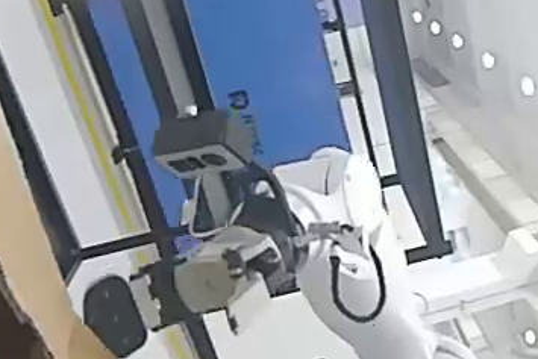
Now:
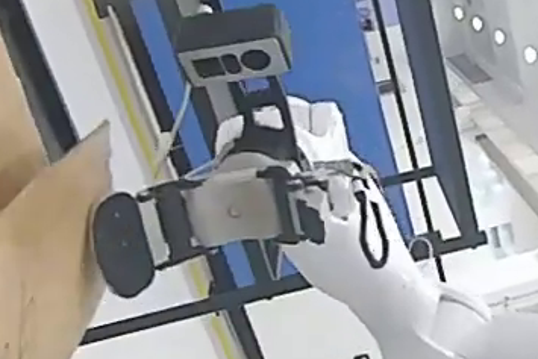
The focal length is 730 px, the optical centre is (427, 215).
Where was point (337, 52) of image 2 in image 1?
[301, 58]
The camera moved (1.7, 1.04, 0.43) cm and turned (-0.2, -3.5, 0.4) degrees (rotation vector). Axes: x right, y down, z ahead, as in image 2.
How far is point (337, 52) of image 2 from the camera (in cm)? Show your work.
Same point in image 1: (301, 58)
Lens distortion: small
Without the rotation = (301, 58) rotated by (0.2, 3.5, -0.4) degrees = (345, 57)
Shift in x = 345 - 337 = 8 px, too small to triangulate
Depth by eye ≈ 316.0 cm
